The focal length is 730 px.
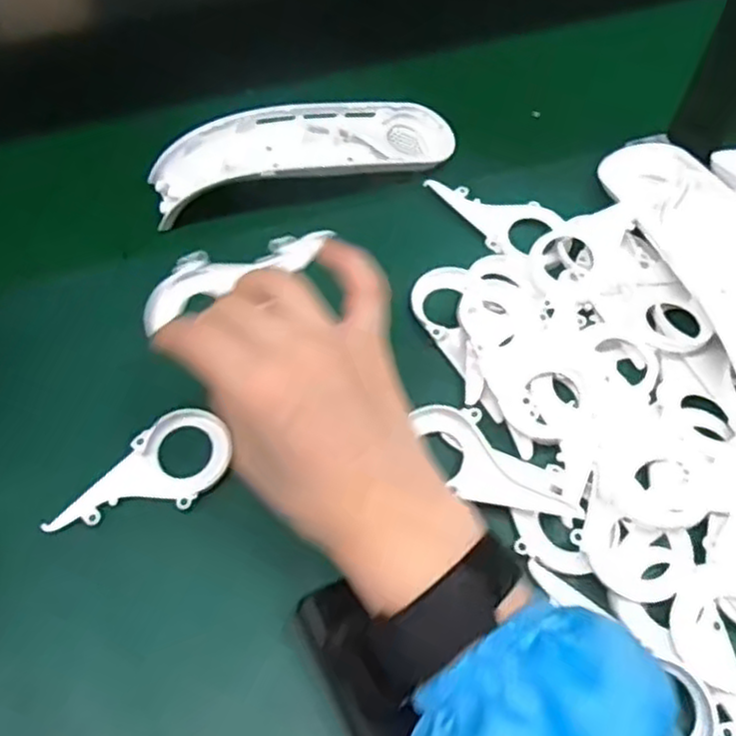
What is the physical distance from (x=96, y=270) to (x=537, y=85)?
353mm

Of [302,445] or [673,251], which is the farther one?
[673,251]

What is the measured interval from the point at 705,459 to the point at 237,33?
102.3 centimetres

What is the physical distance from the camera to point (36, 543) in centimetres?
36.1

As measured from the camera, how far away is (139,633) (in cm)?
35.2

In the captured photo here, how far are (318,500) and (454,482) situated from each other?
0.335 ft

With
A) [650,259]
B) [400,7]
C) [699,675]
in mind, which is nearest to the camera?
[699,675]

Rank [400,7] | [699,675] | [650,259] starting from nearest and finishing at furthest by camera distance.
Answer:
[699,675] < [650,259] < [400,7]

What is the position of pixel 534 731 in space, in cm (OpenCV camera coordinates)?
(5.3, 11.5, 24.7)

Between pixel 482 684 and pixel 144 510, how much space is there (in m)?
0.187

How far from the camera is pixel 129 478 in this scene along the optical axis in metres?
0.372

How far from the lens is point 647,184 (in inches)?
16.76

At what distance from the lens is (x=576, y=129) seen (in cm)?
49.5

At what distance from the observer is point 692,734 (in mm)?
314

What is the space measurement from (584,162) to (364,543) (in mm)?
312

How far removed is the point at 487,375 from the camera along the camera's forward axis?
0.384m

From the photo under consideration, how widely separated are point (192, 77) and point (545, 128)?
776 mm

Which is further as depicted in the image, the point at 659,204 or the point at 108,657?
the point at 659,204

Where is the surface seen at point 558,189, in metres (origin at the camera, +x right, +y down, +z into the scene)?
(0.122, -0.115, 0.458)

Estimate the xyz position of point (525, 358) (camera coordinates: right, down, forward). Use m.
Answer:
(0.084, -0.006, 0.388)

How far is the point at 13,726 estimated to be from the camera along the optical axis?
0.338 meters

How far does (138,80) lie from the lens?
104.1cm

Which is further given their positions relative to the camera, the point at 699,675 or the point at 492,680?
the point at 699,675
